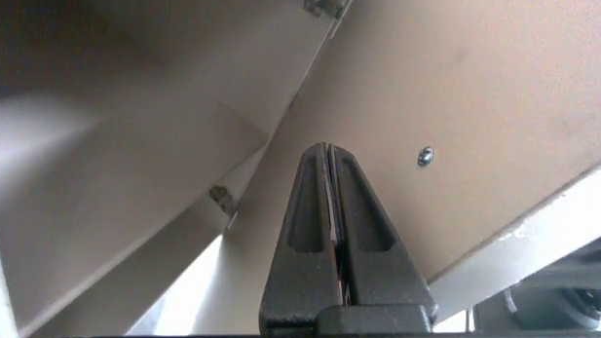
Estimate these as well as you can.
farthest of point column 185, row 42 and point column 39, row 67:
point column 185, row 42
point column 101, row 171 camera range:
0.323 m
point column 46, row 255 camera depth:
0.249 m
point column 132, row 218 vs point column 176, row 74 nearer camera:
point column 132, row 218
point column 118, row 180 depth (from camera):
0.323 m
